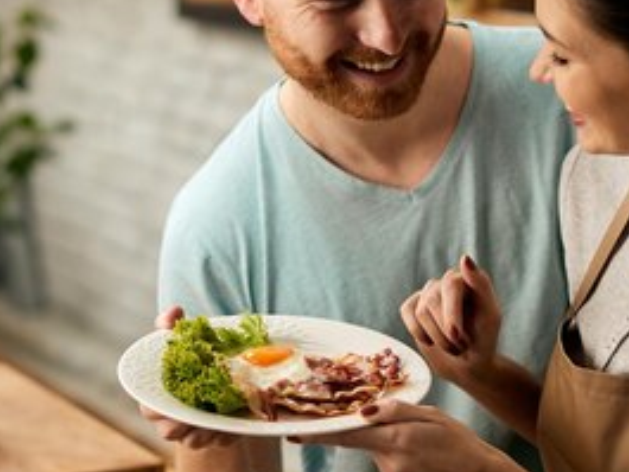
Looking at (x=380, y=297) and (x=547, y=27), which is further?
(x=380, y=297)

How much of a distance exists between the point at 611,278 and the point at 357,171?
1.21ft

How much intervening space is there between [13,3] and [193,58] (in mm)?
1349

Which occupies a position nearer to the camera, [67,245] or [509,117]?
[509,117]

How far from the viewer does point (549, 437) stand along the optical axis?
6.60 ft

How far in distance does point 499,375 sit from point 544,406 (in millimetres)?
83

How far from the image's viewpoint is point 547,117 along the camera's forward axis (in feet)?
7.36

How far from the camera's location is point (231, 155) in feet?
7.42

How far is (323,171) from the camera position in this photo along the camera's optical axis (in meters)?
2.20

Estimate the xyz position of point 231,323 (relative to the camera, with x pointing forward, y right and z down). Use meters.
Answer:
(2.01, -0.09, 0.09)

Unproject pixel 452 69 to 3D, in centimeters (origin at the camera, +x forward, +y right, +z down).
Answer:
(225, 16, -19)

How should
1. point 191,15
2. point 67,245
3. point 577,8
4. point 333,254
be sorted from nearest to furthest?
1. point 577,8
2. point 333,254
3. point 191,15
4. point 67,245

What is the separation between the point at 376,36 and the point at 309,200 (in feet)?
0.87

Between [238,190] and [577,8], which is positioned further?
[238,190]

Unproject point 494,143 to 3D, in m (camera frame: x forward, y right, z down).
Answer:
(2.22, 0.21, -0.11)

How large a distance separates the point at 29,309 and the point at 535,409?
16.9 ft

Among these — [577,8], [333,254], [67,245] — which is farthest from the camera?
[67,245]

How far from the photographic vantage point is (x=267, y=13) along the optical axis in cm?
211

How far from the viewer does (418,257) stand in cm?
221

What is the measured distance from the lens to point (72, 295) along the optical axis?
22.5 feet

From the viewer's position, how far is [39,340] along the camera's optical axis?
6.71 metres

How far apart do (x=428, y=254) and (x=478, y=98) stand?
0.19m

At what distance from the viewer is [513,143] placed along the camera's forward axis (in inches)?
87.6
